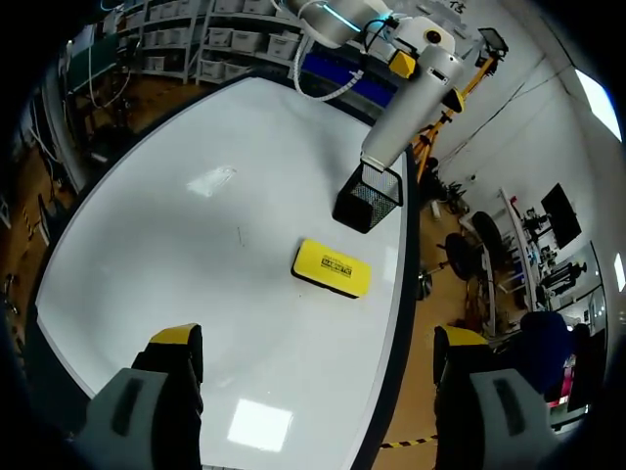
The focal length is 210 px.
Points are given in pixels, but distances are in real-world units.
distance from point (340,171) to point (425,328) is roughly 55.2 in
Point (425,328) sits 50.5 in from the camera.
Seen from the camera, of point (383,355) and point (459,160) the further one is point (459,160).
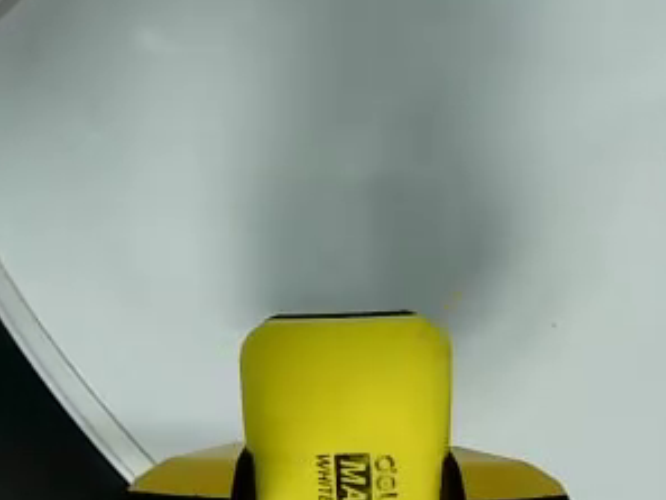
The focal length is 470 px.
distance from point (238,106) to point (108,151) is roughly 2.3 in
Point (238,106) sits 7.1 in from the camera.
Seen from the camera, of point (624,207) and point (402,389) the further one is point (624,207).
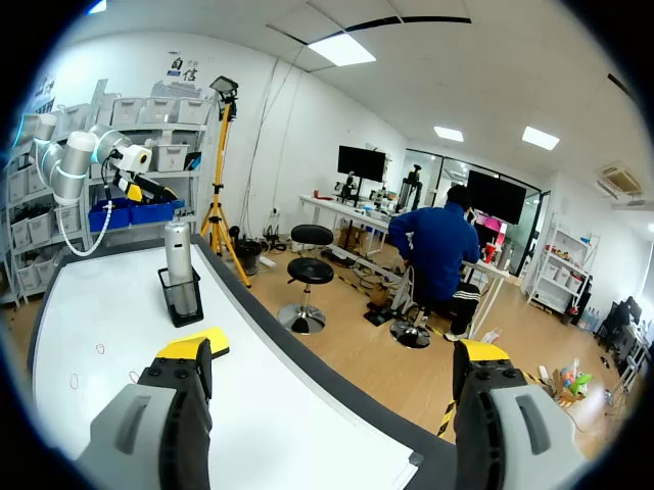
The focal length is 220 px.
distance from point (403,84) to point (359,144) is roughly 67.0 in
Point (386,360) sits 52.8 in from the camera.
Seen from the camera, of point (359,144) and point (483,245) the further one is point (359,144).
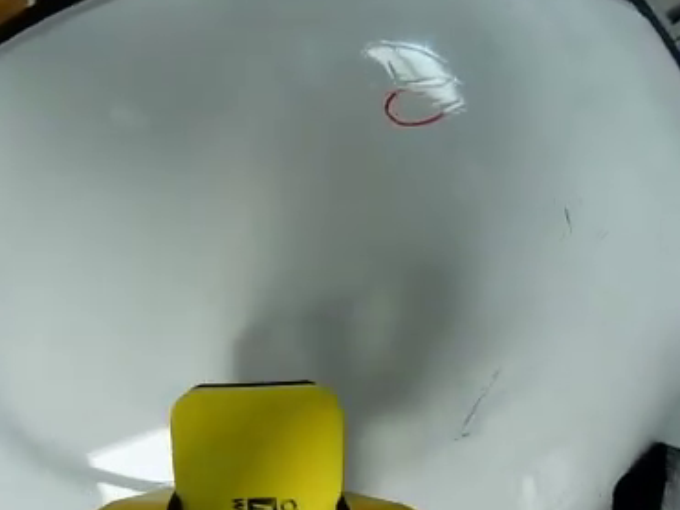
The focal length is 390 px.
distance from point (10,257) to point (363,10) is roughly 9.7 in
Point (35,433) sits 5.0 in from the camera.
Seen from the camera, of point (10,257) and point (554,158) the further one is point (554,158).
